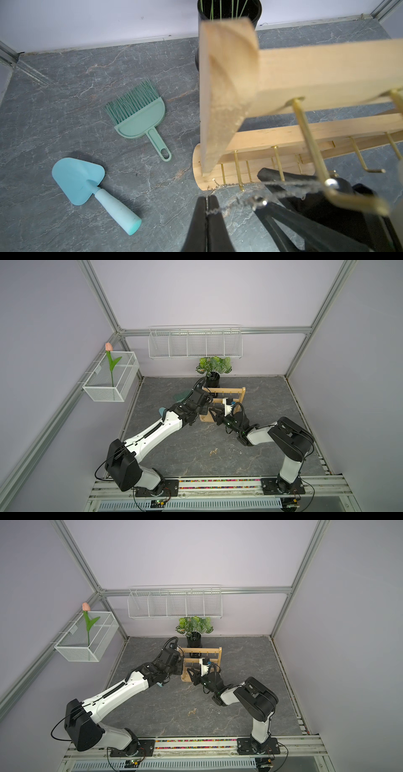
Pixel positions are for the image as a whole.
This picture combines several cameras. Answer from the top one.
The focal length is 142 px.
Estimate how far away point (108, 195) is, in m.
0.264
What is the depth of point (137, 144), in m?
0.314
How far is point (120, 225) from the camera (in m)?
0.241
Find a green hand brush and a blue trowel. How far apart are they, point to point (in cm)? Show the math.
Green hand brush: pixel (139, 113), depth ≈ 33.1 cm
Blue trowel: pixel (87, 185), depth ≈ 27.8 cm
Gap in the image plane ≈ 15.8 cm
Depth gap = 33.1 - 27.8 = 5.3 cm
Straight-line distance = √(gap in the image plane² + depth gap²) = √(15.8² + 5.3²) = 16.7 cm
